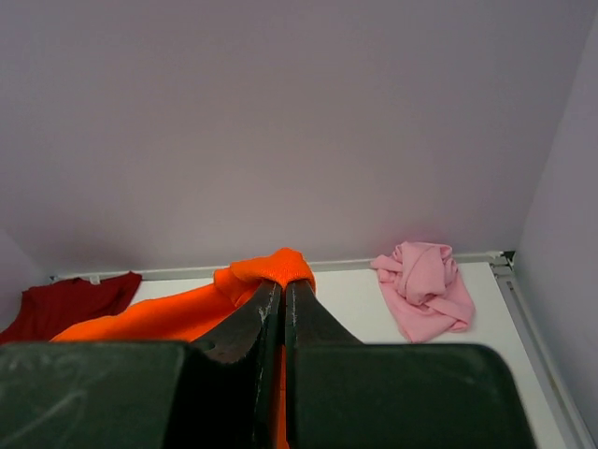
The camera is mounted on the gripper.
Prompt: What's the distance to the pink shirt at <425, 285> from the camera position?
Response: 28.2in

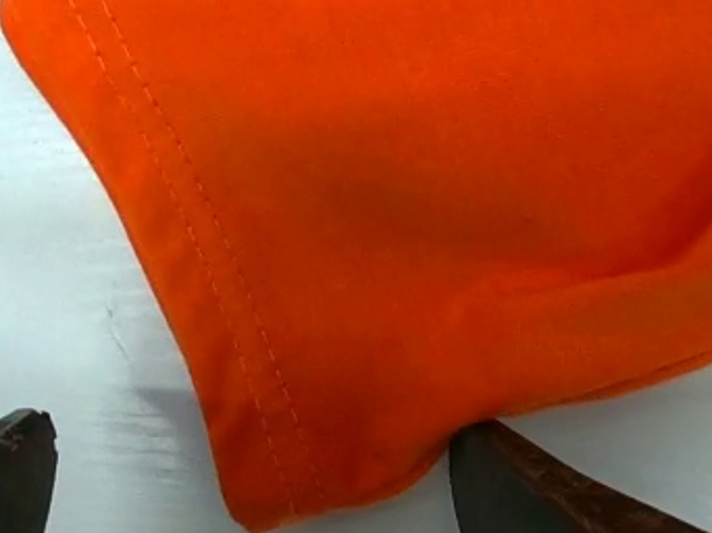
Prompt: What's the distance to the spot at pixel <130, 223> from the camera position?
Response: 5.8in

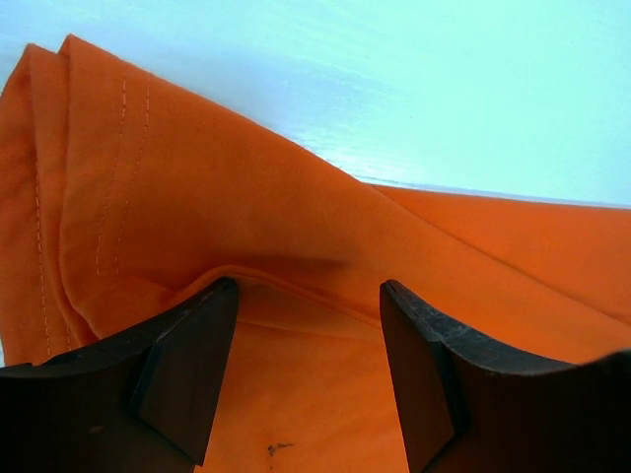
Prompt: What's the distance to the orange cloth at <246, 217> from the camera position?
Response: 5.5in

